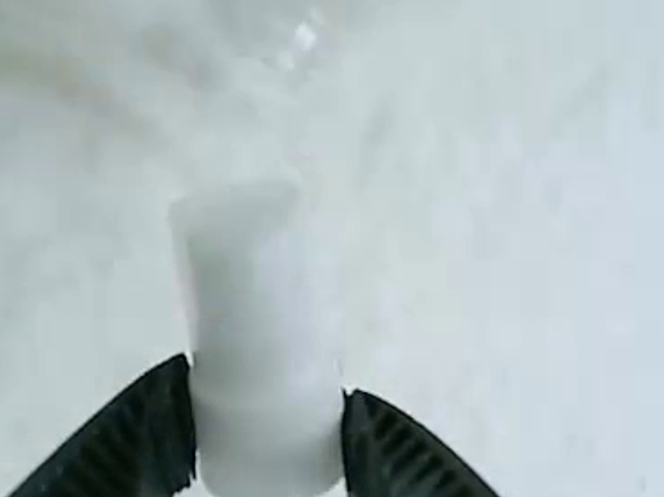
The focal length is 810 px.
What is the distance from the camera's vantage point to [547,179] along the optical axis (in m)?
0.237

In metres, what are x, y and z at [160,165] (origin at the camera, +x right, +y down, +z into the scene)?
(-0.042, -0.020, 0.200)

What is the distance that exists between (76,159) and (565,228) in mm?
136

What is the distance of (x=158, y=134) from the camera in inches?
7.84

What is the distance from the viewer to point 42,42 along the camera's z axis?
0.190m

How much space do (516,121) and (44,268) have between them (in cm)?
13.2

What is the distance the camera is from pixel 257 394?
125 millimetres

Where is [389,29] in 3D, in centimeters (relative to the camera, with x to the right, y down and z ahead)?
(1.5, -5.6, 21.8)

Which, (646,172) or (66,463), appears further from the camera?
(646,172)

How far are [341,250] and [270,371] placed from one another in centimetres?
9.4

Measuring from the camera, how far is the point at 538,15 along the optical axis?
9.15 inches

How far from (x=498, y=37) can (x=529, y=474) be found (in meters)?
0.126

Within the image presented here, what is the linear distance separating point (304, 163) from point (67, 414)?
0.287 ft

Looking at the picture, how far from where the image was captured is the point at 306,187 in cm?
21.2

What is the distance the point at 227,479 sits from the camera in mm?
129

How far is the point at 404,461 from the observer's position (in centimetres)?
11.3

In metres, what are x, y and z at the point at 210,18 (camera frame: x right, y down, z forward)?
(-0.029, -0.055, 0.202)

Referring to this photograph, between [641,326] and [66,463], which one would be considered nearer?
[66,463]

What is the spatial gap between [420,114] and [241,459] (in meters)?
0.123

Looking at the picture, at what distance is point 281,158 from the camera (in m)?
0.209
